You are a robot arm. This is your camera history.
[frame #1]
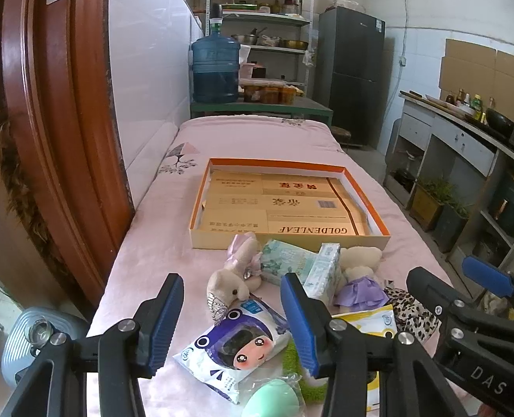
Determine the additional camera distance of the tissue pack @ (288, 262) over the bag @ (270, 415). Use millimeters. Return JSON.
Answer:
{"estimate_mm": 149}
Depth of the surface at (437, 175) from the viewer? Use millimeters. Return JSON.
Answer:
{"estimate_mm": 1288}
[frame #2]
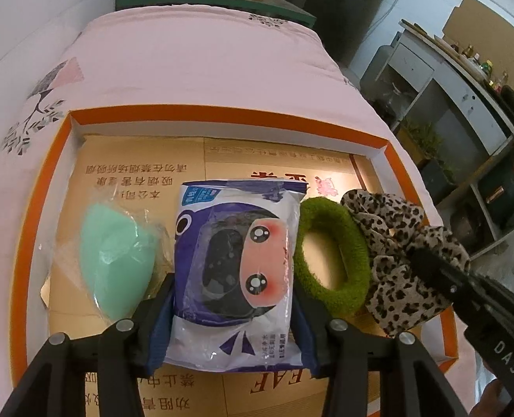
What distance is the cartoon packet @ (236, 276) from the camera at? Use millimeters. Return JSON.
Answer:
{"estimate_mm": 96}
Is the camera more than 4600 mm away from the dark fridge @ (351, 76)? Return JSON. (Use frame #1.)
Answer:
{"estimate": false}
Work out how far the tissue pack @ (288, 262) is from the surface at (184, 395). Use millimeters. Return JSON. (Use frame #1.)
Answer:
{"estimate_mm": 185}
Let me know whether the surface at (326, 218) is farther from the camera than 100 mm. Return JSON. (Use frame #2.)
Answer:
{"estimate": true}
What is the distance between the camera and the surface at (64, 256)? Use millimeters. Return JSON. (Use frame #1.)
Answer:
{"estimate_mm": 332}
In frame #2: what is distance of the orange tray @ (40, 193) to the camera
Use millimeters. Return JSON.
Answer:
{"estimate_mm": 101}
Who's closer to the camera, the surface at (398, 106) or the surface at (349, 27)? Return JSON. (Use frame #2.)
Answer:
{"estimate": "surface at (398, 106)"}
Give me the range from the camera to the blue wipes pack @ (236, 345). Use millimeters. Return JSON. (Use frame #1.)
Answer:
{"estimate_mm": 193}
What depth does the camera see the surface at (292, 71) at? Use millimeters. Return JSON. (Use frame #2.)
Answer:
{"estimate_mm": 322}
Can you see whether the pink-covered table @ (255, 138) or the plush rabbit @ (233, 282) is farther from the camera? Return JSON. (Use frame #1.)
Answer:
{"estimate": "pink-covered table"}
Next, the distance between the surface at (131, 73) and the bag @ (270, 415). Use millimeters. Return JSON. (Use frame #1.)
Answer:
{"estimate_mm": 516}
